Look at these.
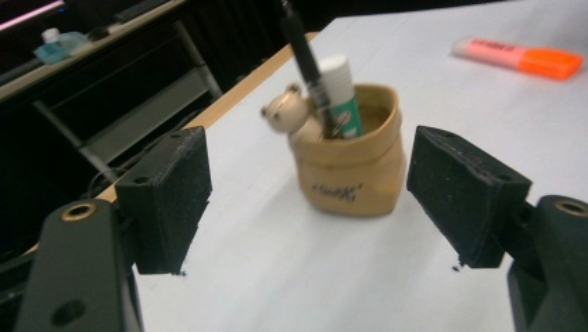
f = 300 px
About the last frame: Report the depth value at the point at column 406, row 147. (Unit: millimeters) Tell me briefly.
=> About 267 millimeters from the camera.
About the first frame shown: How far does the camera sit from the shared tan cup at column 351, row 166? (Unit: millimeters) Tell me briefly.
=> Maybe 189 millimeters.
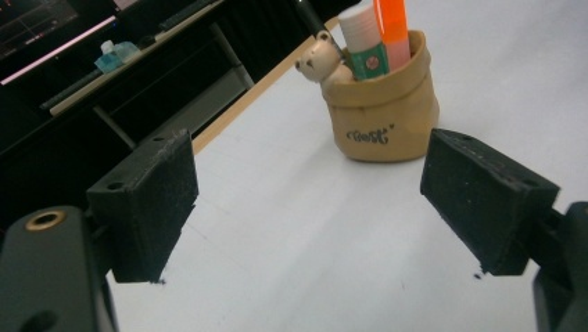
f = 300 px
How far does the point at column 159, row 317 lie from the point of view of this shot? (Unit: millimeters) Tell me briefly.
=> Around 228 millimeters.
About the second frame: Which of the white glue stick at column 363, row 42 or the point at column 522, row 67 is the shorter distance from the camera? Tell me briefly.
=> The white glue stick at column 363, row 42 is nearer.
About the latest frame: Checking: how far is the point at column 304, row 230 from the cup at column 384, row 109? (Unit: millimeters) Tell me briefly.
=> Around 105 millimeters.
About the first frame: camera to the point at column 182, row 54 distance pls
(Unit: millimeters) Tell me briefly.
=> 1680 millimeters.
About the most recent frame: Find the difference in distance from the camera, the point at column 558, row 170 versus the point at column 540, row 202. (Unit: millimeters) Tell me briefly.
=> Approximately 106 millimeters.
